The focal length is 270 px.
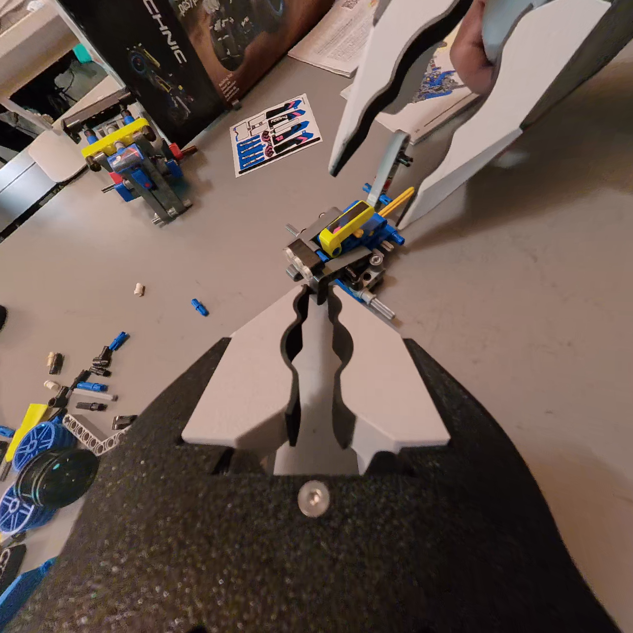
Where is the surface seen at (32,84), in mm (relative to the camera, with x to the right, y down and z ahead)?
(-1208, -988, 1131)

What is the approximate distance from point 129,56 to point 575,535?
41.0 centimetres

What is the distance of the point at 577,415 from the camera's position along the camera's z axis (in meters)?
0.120

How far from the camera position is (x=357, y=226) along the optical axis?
0.139m

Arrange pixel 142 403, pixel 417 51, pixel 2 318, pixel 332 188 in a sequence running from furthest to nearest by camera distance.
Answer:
pixel 2 318 → pixel 332 188 → pixel 142 403 → pixel 417 51

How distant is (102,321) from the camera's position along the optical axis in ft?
0.731

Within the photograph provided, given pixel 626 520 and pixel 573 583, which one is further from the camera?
pixel 626 520

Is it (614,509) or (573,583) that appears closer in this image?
(573,583)

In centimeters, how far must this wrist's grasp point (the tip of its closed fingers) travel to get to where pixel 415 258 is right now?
6.9

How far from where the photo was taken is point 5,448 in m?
0.194

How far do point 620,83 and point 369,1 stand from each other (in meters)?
0.253

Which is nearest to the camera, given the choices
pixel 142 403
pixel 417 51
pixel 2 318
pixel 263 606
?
pixel 263 606

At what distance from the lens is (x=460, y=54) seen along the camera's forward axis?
0.529ft

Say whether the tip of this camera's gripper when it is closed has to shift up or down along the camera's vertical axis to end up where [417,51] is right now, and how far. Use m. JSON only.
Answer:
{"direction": "up", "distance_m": 0.115}

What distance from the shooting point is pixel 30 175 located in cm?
36.2

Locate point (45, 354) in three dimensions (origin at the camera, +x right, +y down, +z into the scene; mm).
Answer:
(-230, 32, 226)

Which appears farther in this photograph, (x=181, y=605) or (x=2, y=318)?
(x=2, y=318)

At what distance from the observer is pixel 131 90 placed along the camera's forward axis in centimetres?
21.3

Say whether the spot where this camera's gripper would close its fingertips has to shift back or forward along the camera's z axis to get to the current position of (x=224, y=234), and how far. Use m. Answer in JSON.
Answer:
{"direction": "forward", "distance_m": 0.071}

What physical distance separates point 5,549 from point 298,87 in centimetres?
42.8

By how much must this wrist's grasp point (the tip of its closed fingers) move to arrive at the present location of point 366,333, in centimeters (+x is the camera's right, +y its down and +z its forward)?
(1.9, 2.1, -5.4)

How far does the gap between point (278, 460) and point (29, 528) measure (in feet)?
0.535

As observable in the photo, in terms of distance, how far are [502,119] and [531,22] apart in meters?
0.032

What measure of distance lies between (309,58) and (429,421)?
1.219ft

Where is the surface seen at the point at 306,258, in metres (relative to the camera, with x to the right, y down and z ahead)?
(-0.005, -0.030, 0.137)

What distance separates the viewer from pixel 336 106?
24.6cm

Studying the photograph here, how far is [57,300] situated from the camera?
24.9 centimetres
